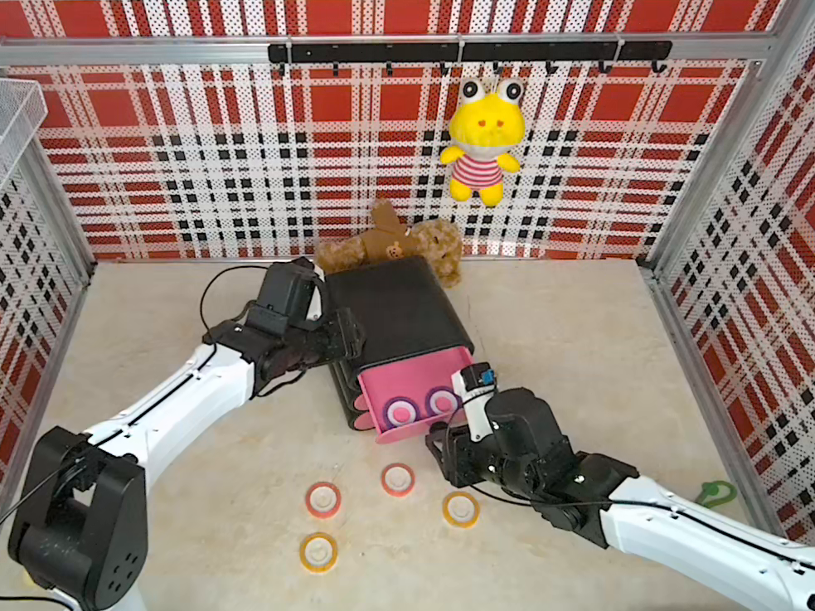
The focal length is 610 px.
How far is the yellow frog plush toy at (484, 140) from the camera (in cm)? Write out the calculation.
Actual size: about 10.8 cm
Edge pixels: (450, 136), (519, 144)
Apparent size = sqrt((519 - 450)^2 + (144 - 136)^2) = 69 px
Depth = focal length * actual size / apparent size = 610 * 10.8 / 69 = 95.5 cm
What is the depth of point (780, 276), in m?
0.942
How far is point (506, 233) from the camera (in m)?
1.261
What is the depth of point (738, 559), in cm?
48.2
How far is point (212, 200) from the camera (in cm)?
118.4
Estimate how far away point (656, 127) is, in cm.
104.8
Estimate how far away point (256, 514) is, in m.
0.910
